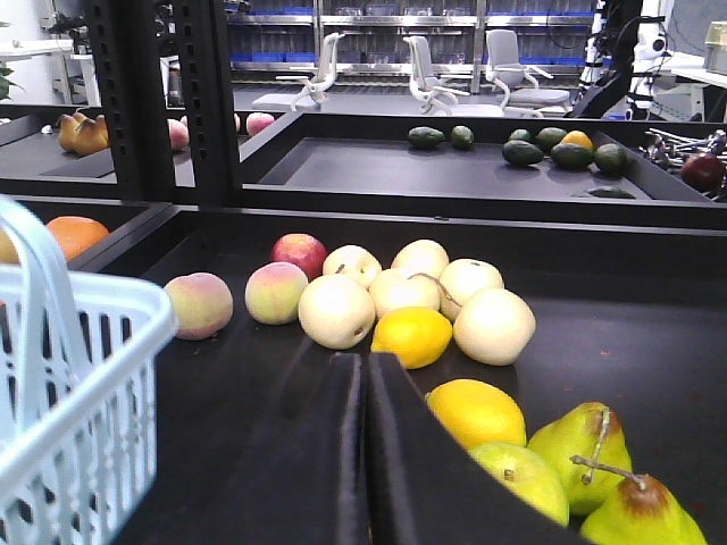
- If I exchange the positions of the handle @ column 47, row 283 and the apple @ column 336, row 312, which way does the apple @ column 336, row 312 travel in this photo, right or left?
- Left
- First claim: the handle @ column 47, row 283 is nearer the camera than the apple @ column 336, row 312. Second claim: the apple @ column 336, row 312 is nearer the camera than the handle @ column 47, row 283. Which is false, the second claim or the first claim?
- The second claim
